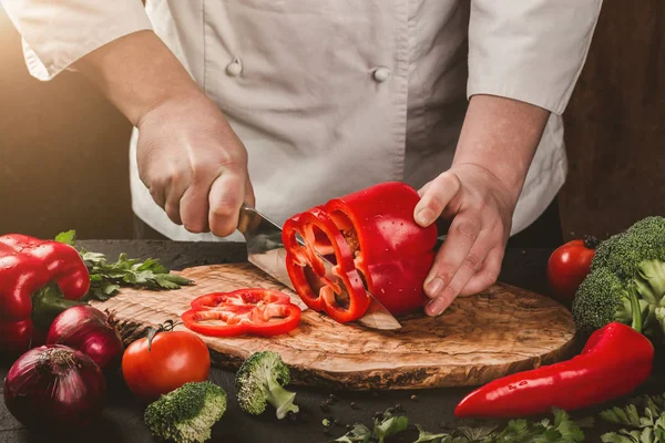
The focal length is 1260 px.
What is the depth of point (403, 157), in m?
1.278
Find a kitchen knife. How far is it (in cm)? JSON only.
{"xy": [276, 264], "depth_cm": 119.3}
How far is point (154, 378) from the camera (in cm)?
96.0
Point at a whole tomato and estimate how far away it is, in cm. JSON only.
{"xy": [164, 363], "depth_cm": 96.1}
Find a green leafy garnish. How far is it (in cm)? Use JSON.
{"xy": [122, 271], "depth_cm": 118.0}
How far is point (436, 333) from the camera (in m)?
1.075
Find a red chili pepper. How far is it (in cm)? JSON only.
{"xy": [568, 378], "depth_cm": 96.2}
